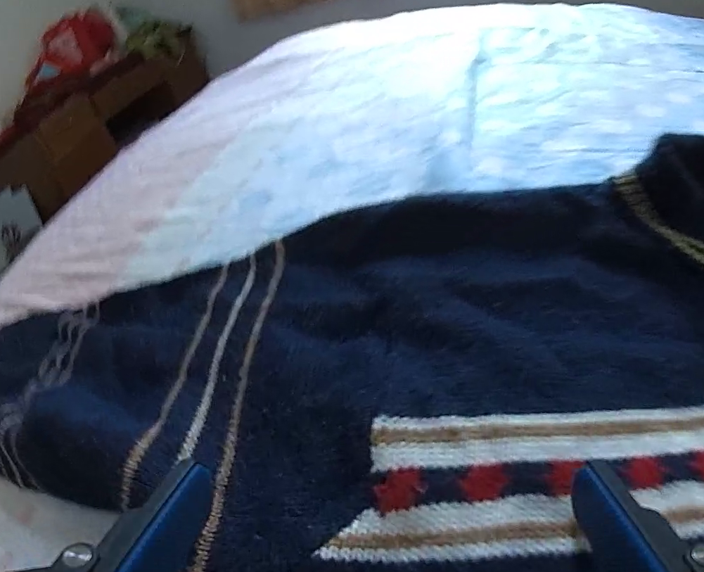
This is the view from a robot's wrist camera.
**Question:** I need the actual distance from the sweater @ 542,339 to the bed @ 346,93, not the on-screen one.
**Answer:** Roughly 41.7 centimetres in a straight line.

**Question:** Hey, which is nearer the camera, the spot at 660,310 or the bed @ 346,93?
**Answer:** The nearer one is the spot at 660,310.

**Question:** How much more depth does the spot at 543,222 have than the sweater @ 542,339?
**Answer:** 4.4 centimetres, approximately.

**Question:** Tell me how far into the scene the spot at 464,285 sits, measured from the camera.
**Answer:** Roughly 18.6 centimetres from the viewpoint.

